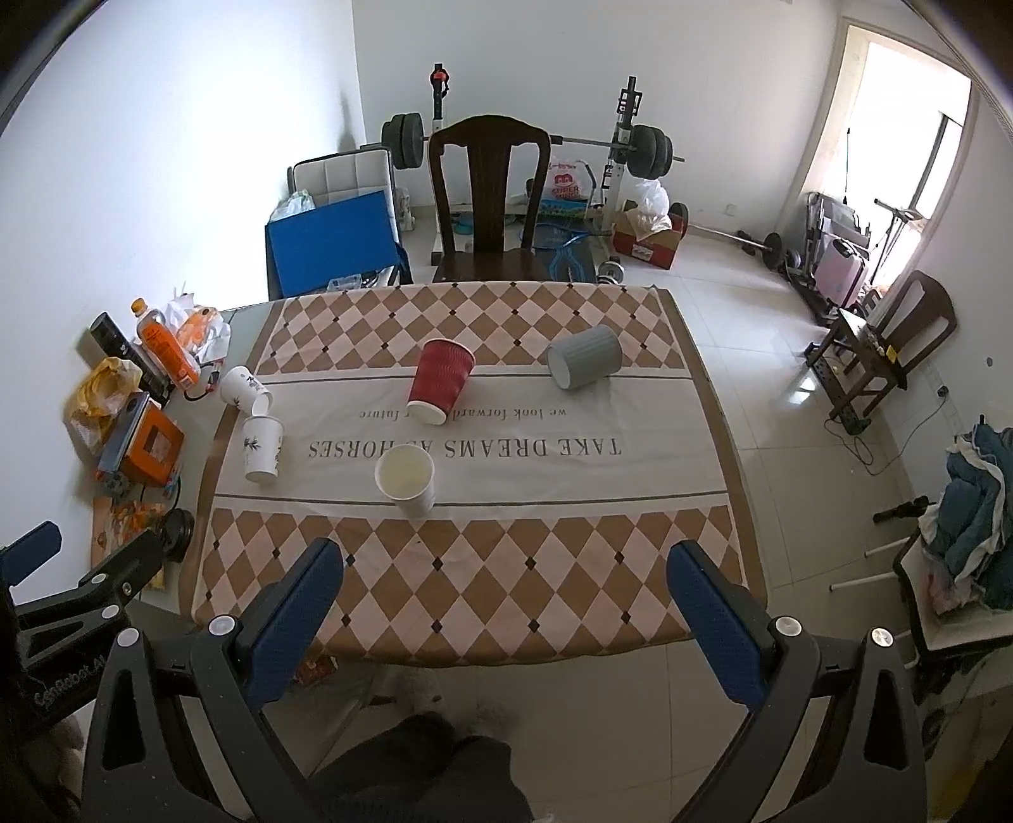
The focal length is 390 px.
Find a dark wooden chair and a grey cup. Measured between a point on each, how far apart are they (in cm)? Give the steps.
Dark wooden chair: at (487, 202), depth: about 123.3 cm
Grey cup: at (584, 365), depth: about 58.2 cm
Gap in the image plane: about 73.9 cm
Depth gap = 123.3 - 58.2 = 65.1 cm
Total distance = sqrt(gap in the image plane^2 + depth gap^2) = sqrt(73.9^2 + 65.1^2) = 98.5 cm
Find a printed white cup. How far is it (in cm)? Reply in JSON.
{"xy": [263, 449], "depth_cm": 49.9}
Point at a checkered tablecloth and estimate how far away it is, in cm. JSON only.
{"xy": [506, 589], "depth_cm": 46.6}
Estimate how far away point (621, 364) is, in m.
0.609
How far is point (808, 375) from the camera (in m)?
1.685
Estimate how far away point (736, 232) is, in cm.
232.7
